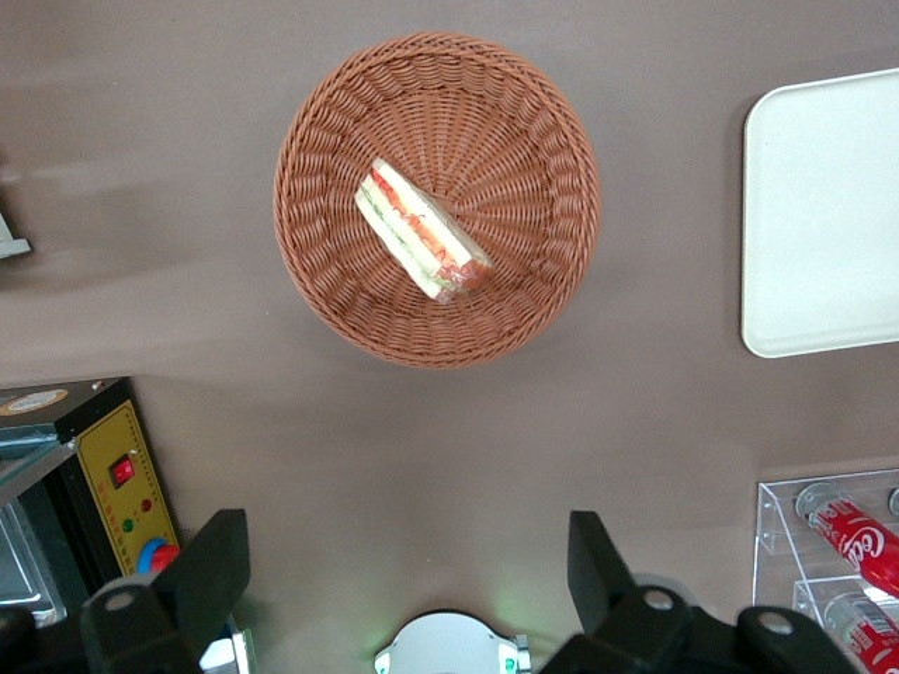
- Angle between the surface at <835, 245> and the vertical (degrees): 90
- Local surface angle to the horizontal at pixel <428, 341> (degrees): 55
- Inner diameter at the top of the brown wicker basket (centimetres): 27.4
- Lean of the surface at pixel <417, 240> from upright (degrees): 45
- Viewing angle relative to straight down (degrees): 18
